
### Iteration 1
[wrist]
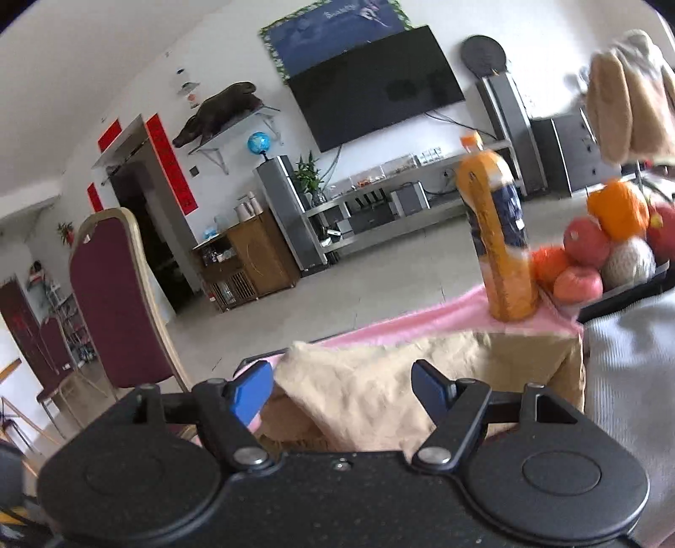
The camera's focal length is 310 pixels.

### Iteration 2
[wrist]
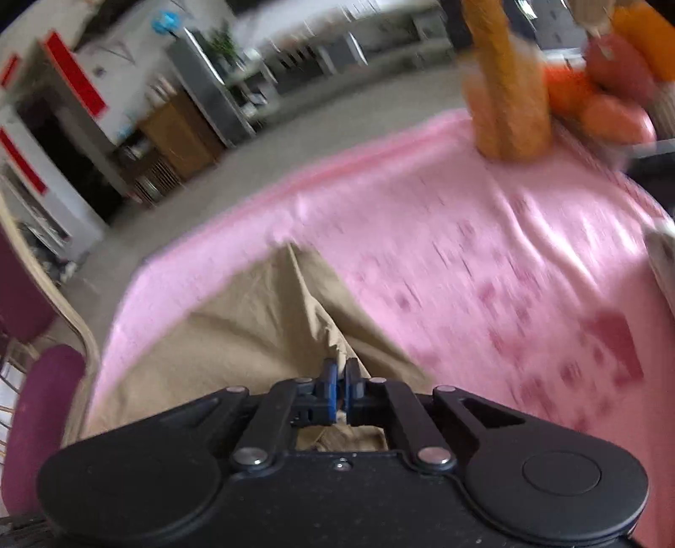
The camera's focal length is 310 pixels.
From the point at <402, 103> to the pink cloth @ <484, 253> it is 1.53m.
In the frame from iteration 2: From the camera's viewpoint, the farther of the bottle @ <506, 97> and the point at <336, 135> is the point at <336, 135>.
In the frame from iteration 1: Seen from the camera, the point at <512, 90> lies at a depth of 1.63m.
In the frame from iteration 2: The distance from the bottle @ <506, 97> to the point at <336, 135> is 1.38m.
